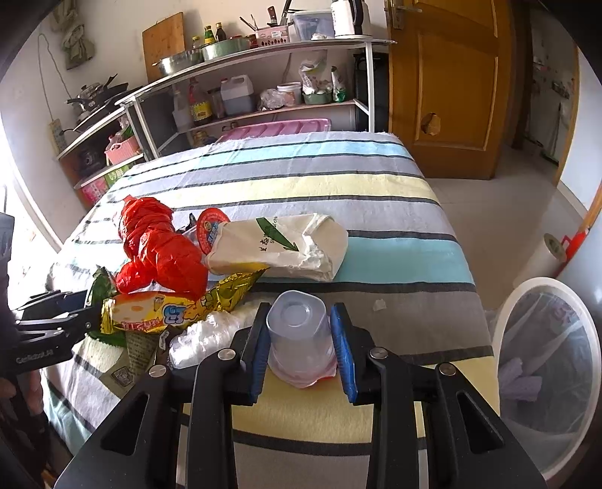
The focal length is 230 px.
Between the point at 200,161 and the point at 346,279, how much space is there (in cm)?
32.2

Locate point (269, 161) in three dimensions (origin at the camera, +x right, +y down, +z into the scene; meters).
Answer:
(-0.041, -0.125, 0.300)

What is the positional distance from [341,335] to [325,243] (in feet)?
0.233

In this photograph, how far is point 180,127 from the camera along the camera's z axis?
3.371ft

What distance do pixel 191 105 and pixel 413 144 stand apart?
1174 mm

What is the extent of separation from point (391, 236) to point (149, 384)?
0.186 meters

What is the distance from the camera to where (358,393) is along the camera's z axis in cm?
6.2

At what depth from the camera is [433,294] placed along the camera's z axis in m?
0.140

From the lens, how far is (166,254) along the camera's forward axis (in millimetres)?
129

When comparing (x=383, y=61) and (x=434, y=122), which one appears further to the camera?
(x=434, y=122)

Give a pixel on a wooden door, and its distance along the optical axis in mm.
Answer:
(452, 94), 745 mm

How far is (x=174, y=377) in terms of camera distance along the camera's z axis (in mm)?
66

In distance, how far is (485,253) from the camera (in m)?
0.748

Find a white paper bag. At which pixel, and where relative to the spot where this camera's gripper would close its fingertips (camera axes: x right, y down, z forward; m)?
(278,245), offset (-0.015, -0.042, 0.020)

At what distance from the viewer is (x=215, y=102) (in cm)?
98.9

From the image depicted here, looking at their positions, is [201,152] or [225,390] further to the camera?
[201,152]

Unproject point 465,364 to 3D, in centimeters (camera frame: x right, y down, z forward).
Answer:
(10.2, 6.8, 10.3)

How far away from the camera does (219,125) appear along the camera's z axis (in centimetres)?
110.3

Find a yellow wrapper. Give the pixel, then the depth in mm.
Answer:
[169, 309], 132 mm

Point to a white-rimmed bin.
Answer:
(541,282)

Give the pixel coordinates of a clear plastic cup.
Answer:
[297,327]
